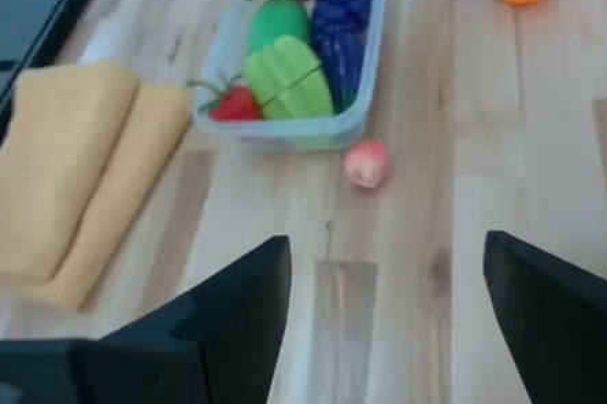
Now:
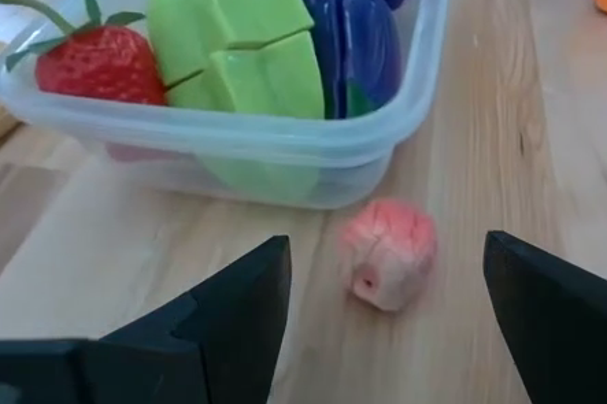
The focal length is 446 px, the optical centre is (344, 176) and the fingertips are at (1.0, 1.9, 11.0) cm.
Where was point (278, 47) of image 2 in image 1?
[306, 81]
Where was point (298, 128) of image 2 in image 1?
[321, 121]
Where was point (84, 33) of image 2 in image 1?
[227, 95]
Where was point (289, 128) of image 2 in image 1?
[318, 122]
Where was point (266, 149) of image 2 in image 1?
[309, 131]
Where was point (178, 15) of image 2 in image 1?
[260, 75]
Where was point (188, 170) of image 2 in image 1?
[276, 142]
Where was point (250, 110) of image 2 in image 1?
[299, 116]
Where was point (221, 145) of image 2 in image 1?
[290, 132]
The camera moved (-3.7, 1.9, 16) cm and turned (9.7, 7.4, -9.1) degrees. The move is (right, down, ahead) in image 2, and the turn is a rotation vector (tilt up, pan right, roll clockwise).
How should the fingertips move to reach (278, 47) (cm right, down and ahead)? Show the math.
Match in image 1: (306, 81)
Lens distortion: small
With the camera's turn undone = (306, 81) rotated by (-9.7, -7.4, 9.1) degrees = (258, 147)
Disparity in y = 147 - 47 = 100 px
Pixels from centre = 147 - 176 = -29 px
Depth = (focal length * move down - pixels from centre * move ahead) / disparity = (446 * 1.9 - (-29) * 16) / 100 = (847.4 - (-464)) / 100 = 1311.4 / 100 = 13.1 cm
Right of the camera = (x - centre x) * depth / focal length = (278 - 344) * 13.1 / 446 = -1.9 cm
Down from the camera = (y - centre y) * depth / focal length = (47 - 176) * 13.1 / 446 = -3.8 cm
From the fingertips = (right, down, depth) - fingertips = (-1.9, -3.8, 13.1) - (1.0, 1.9, 11.0) = (-2.9, -5.7, 2.1) cm
Would closing now pinch that exact spot? no
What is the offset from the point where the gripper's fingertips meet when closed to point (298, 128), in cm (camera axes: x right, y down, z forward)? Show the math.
Match in image 1: (321, 121)
Lens distortion: small
With the camera's turn undone = (321, 121) rotated by (-9.7, -7.4, 9.1) degrees = (266, 189)
Disparity in y = 189 - 128 = 61 px
Pixels from centre = 189 - 176 = 13 px
Depth = (focal length * move down - pixels from centre * move ahead) / disparity = (446 * 1.9 - 13 * 16) / 61 = (847.4 - 208) / 61 = 639.4 / 61 = 10.5 cm
Right of the camera = (x - centre x) * depth / focal length = (298 - 344) * 10.5 / 446 = -1.1 cm
Down from the camera = (y - centre y) * depth / focal length = (128 - 176) * 10.5 / 446 = -1.1 cm
From the fingertips = (right, down, depth) - fingertips = (-1.1, -1.1, 10.5) - (1.0, 1.9, 11.0) = (-2.1, -3.0, -0.5) cm
Would closing now pinch that exact spot? no
